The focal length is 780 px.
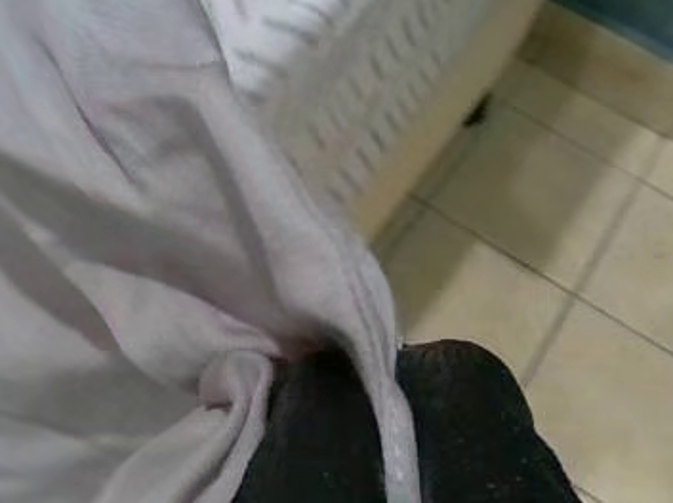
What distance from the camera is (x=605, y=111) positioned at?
964 millimetres

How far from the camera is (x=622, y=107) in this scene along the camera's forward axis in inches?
37.73

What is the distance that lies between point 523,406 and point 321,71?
0.310 meters

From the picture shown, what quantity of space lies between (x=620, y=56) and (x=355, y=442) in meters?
0.938

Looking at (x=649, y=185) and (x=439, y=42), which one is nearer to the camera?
(x=439, y=42)

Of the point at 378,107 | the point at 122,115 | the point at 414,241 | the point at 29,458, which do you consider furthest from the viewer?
the point at 414,241

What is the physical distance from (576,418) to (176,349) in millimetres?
728

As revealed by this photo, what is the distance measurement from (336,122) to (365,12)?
0.056 m

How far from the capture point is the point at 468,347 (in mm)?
74

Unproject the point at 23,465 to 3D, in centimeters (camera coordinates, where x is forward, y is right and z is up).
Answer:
(14.1, -5.9, -4.0)

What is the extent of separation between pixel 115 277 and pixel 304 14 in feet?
0.854

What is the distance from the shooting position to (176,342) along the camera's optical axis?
0.338ft

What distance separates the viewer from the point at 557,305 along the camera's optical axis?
825mm

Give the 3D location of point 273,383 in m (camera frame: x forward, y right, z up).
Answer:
(0.081, -0.007, -0.014)

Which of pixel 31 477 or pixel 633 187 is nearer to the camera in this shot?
pixel 31 477

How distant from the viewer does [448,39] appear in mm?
516

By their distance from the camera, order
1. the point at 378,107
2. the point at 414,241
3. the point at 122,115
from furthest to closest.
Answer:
1. the point at 414,241
2. the point at 378,107
3. the point at 122,115

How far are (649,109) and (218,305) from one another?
941 mm

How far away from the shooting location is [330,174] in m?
0.433

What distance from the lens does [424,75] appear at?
19.56 inches

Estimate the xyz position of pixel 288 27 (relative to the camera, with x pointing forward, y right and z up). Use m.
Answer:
(0.346, -0.021, 0.097)

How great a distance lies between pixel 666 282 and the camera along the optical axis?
85.9 cm
